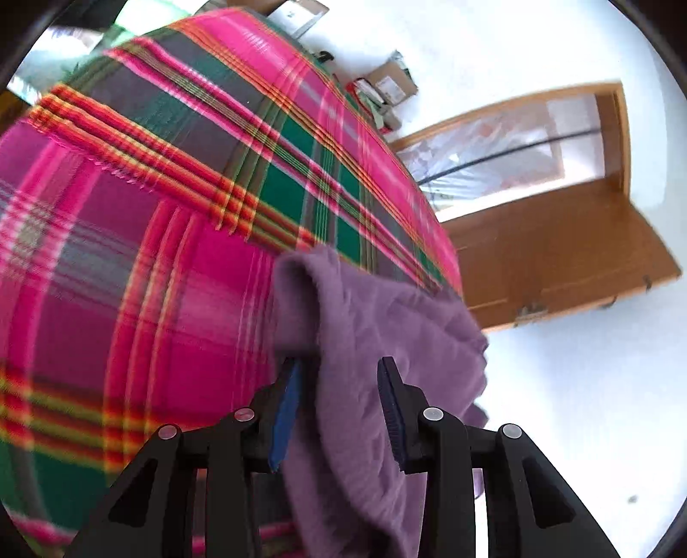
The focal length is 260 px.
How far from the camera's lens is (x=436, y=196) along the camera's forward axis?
5.861 feet

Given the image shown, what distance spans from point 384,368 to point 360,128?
0.333 metres

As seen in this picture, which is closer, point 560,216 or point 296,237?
point 296,237

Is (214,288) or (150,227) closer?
(150,227)

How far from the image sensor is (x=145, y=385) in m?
0.075

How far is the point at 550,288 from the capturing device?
1.031 m

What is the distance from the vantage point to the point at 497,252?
140.9 cm

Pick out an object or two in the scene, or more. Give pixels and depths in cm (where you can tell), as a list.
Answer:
- sweater (387, 344)
- wooden door (559, 258): 107.6 cm
- plaid blanket (129, 258): 7.9 cm

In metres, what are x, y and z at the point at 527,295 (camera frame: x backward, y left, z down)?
(-1.107, -0.944, 0.003)

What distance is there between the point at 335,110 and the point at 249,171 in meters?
0.200

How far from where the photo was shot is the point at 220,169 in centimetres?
12.3

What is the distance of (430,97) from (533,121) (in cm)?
80.6

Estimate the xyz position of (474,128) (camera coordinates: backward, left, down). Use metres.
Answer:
(-1.254, -0.828, -1.031)

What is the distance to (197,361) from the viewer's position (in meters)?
0.097

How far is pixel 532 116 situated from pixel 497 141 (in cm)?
32.6

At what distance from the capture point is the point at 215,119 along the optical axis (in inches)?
4.84

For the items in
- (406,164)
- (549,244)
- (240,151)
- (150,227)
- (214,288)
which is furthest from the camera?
(406,164)

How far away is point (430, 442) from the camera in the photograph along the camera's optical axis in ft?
0.230
